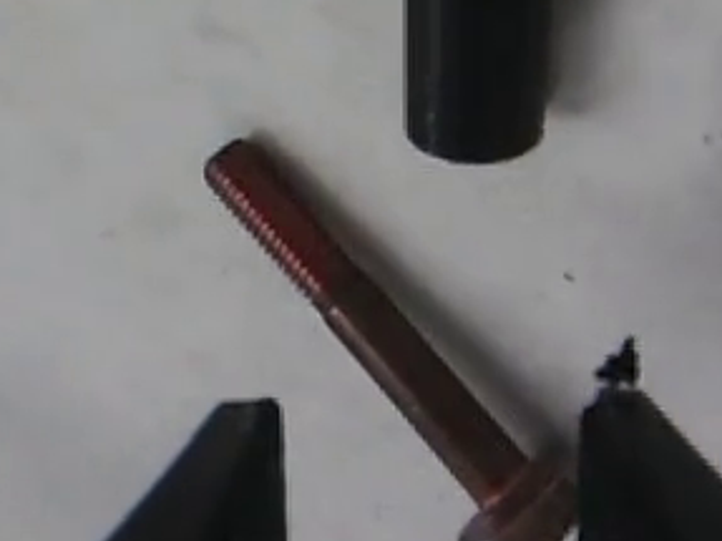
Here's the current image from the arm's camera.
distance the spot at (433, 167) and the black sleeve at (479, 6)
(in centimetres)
Roughly 3.8 centimetres
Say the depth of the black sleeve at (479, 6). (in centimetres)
Roughly 14.3 centimetres
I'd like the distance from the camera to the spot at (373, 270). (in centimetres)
Roughly 19.3 centimetres
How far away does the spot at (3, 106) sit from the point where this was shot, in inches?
Roughly 8.9 inches
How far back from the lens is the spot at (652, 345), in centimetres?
Roughly 16.9 centimetres
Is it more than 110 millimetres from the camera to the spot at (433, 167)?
Yes
